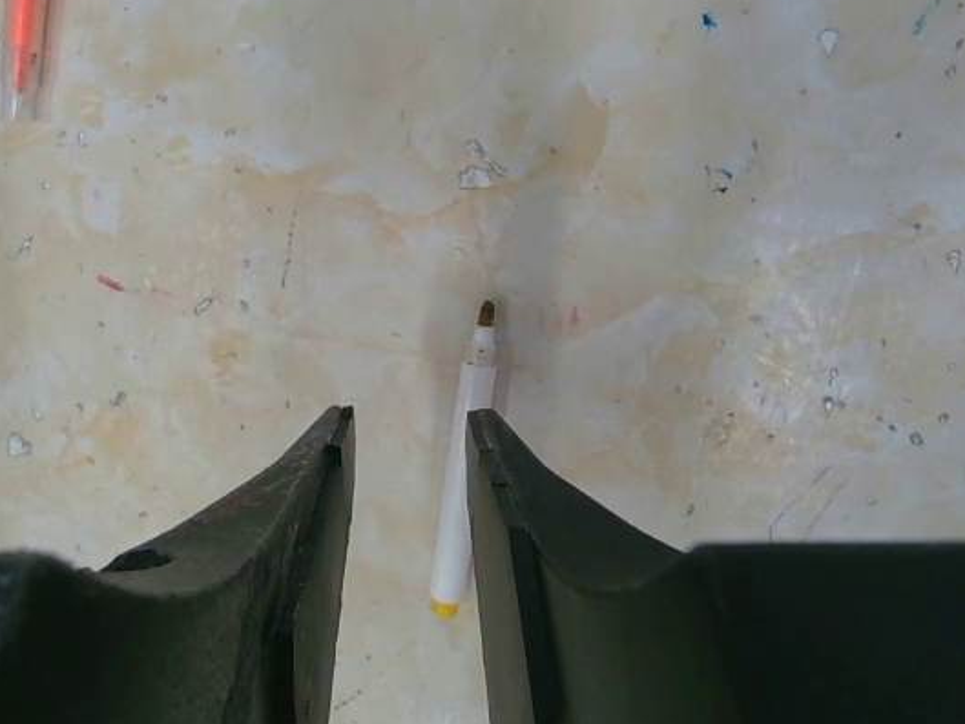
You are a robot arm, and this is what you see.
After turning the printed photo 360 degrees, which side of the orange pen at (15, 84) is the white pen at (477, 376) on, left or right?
right

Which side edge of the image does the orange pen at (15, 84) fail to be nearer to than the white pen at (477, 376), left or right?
right

